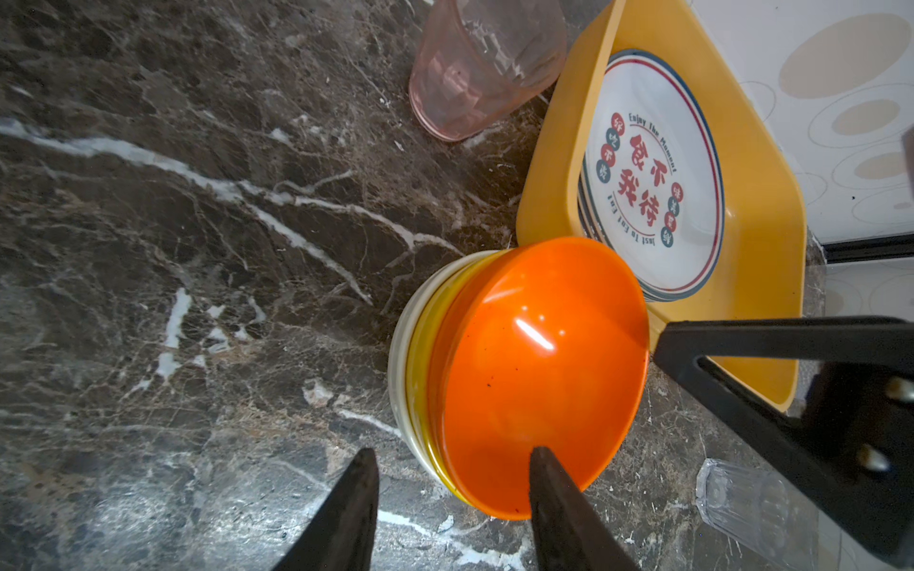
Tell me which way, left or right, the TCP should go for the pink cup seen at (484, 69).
Right.

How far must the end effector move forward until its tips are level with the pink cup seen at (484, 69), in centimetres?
Approx. 11.9 centimetres.

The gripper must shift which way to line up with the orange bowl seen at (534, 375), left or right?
Right.

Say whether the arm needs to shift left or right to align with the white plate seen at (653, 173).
Right.

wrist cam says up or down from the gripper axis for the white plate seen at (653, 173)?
Up.

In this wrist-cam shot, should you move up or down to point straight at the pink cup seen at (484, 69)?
Up.

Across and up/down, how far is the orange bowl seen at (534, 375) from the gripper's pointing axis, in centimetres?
Right by 4.7 centimetres, down by 3.3 centimetres.

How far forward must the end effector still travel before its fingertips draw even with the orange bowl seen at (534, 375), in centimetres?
Approx. 7.6 centimetres.

